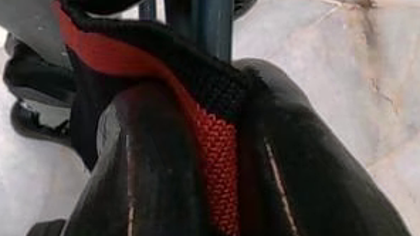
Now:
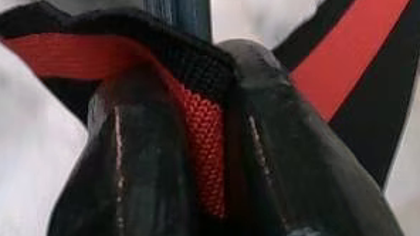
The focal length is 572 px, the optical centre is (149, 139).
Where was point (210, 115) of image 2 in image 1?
moved
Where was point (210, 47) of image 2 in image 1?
on the gripper
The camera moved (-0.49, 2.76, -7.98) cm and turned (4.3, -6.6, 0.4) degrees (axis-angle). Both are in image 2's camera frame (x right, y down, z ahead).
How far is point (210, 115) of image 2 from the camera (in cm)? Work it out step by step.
Match in image 1: it moved, so can't triangulate
Depth by eye ~ 7.1 cm
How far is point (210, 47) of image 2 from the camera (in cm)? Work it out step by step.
Match in image 1: it moves with the camera, so can't triangulate
Depth by eye ~ 7.2 cm
